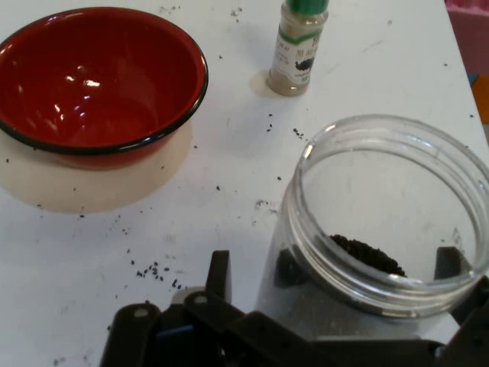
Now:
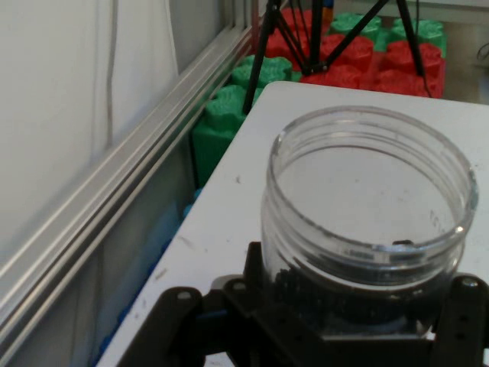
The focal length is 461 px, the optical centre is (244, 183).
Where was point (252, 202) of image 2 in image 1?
out of view
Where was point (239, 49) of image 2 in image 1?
out of view
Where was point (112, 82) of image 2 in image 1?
out of view
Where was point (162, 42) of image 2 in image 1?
out of view
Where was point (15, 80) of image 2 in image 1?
out of view
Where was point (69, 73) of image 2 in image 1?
out of view
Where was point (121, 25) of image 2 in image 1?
out of view
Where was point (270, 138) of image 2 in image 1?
out of view
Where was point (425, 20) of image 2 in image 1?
out of view
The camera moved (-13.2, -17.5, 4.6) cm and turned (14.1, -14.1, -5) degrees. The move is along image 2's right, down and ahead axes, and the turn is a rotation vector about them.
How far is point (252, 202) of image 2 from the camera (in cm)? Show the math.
Match in image 1: out of view, so can't triangulate
Depth ≈ 59.1 cm
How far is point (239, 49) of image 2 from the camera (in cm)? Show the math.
Match in image 1: out of view, so can't triangulate
Depth ≈ 103.9 cm
